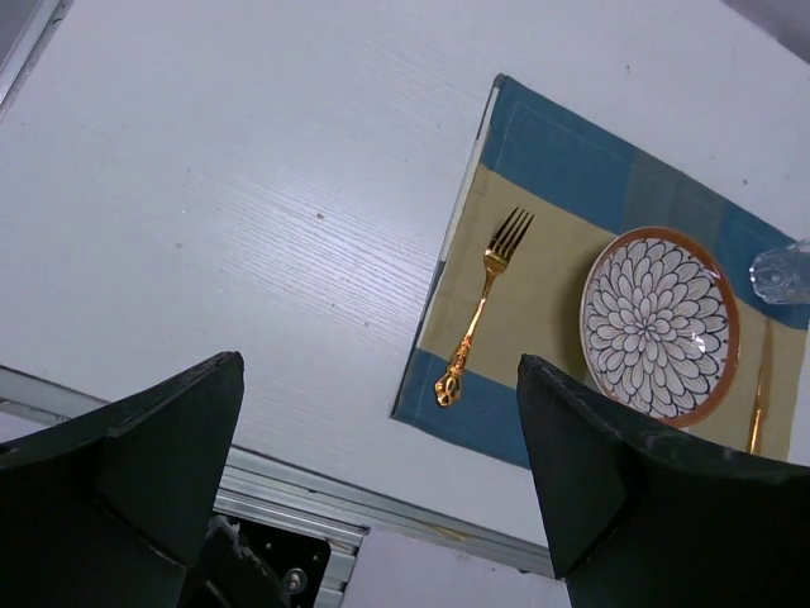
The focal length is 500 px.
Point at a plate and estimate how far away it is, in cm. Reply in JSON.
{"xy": [660, 319], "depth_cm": 53.2}
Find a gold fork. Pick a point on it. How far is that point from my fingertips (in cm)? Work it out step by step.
Where the fingertips would meet: at (377, 364), depth ≈ 14.9 cm
Gold fork: at (501, 247), depth ≈ 49.0 cm
Forward = object depth - fingertip depth = 49.0 - 14.9 = 34.1 cm
Right of the fingertips ≈ 11.0 cm
Down from the fingertips ≈ -7.7 cm
Straight-line distance = sqrt(forward^2 + right^2 + down^2) = sqrt(34.1^2 + 11.0^2 + (-7.7)^2) = 36.6 cm
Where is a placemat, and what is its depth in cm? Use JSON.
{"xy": [591, 189], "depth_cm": 53.2}
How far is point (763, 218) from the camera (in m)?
0.61
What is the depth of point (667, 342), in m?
0.53
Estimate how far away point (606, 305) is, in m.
0.51
